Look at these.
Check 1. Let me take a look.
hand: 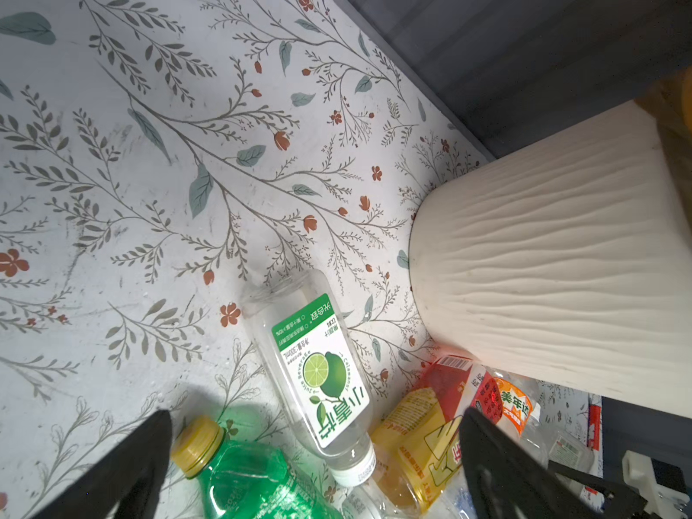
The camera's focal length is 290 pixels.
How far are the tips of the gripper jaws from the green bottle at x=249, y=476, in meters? 0.134
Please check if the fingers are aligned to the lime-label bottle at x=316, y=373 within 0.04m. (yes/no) No
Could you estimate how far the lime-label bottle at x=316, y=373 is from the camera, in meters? 0.216
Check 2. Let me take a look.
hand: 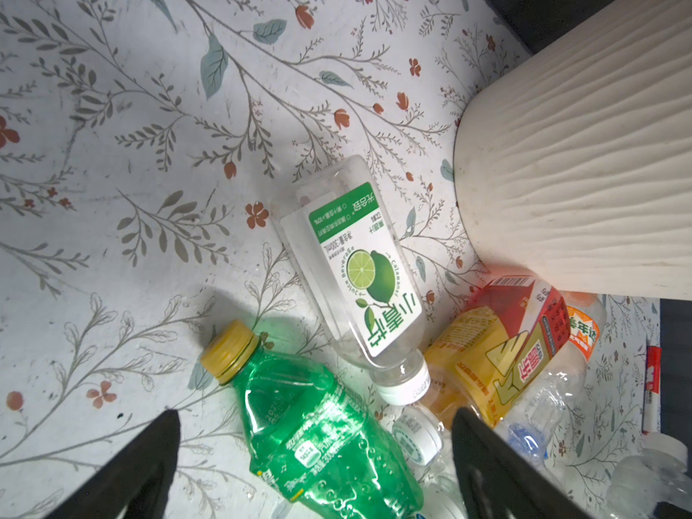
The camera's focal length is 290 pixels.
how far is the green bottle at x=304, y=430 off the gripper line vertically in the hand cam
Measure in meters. down: 0.065
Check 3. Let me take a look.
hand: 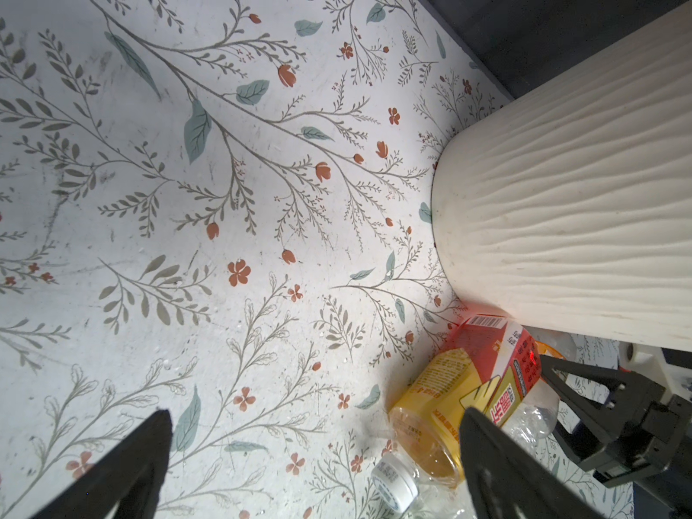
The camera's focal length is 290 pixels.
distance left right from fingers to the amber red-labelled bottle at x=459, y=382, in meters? right: 0.119
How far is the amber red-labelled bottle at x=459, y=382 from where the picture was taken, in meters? 0.234
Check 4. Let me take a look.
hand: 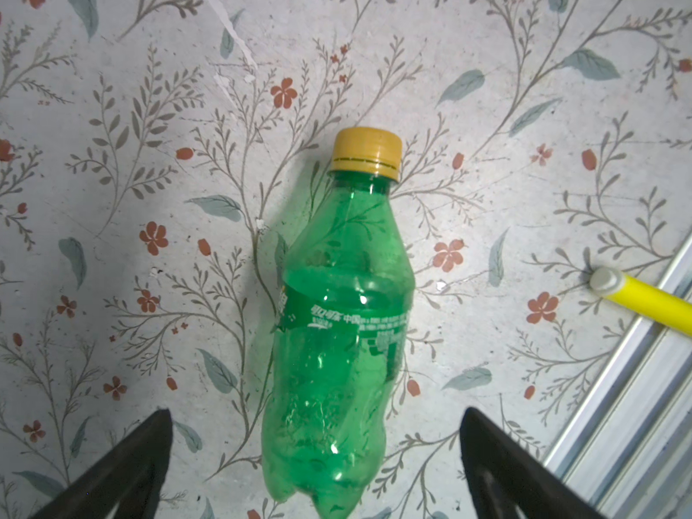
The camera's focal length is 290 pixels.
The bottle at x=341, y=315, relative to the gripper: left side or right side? right
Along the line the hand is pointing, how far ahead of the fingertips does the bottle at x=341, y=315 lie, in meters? 0.028
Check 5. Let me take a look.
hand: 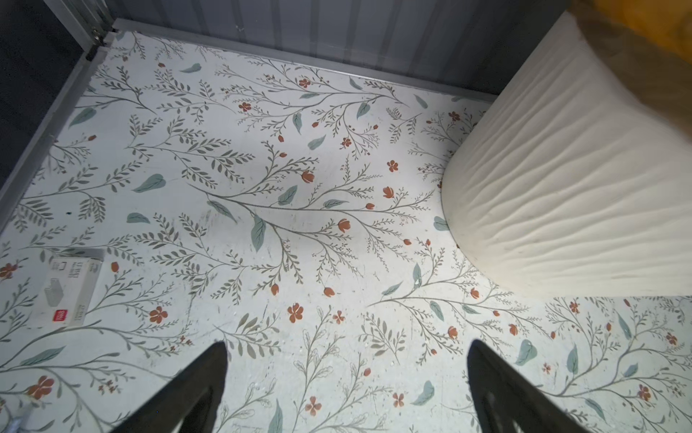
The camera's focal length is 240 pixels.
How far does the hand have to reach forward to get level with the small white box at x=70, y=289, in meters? 0.106
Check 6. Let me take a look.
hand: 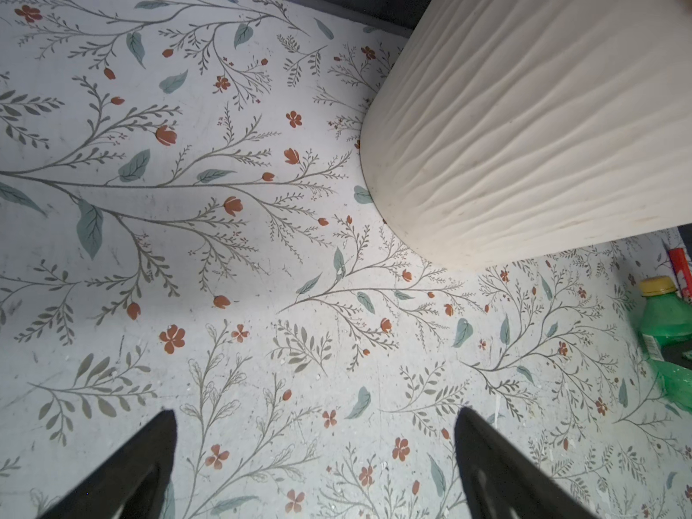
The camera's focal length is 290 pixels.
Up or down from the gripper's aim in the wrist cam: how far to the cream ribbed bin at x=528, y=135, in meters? up: 0.073
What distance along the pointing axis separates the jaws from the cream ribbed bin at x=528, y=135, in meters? 0.108
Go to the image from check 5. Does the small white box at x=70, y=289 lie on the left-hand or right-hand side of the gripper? left
